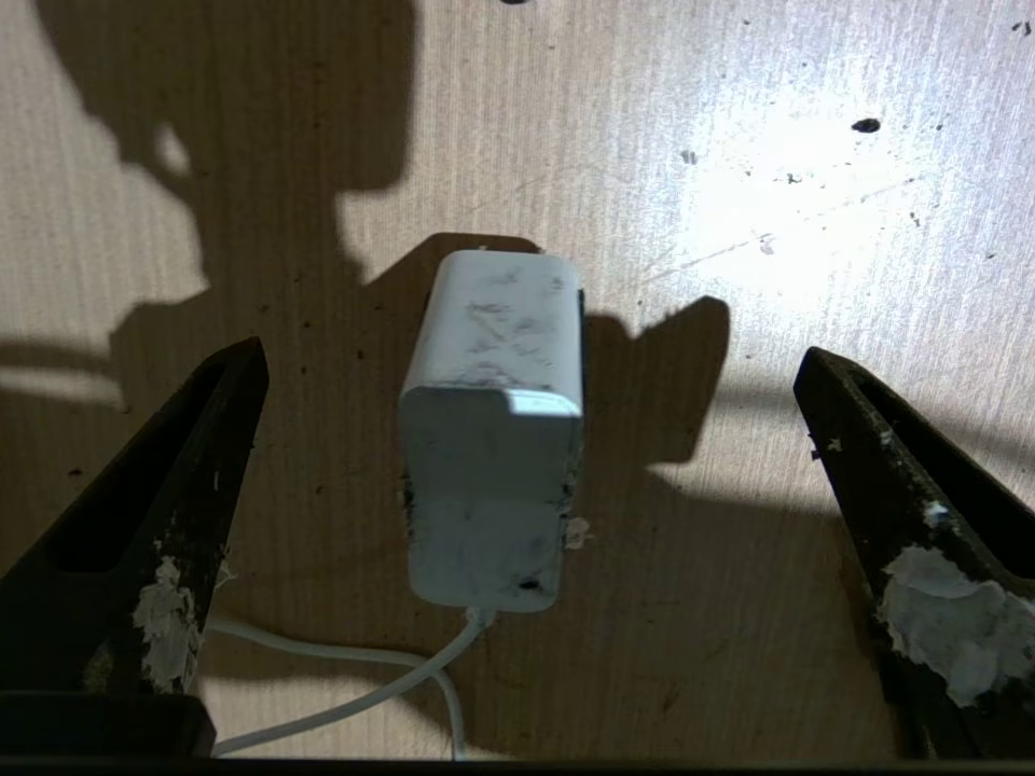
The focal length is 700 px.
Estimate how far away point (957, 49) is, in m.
0.135
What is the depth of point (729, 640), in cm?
18.9
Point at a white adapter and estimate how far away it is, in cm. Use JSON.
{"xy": [490, 411], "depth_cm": 10.6}
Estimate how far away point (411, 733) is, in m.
0.214
